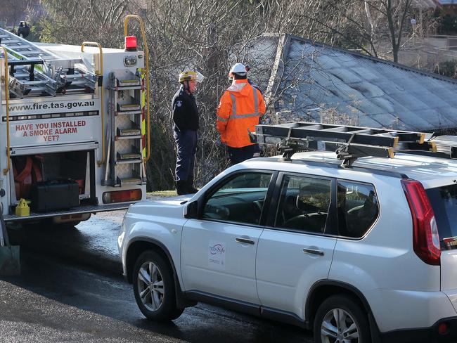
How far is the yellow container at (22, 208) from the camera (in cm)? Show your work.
Edges: (22, 198), (22, 217)
Actual size ≈ 20.6 cm
Apparent size = 217 − 198 = 19 px
Focal length ≈ 1670 px
Depth = focal length × actual size ÷ apparent size = 1670 × 20.6 ÷ 19 = 1810.6 cm
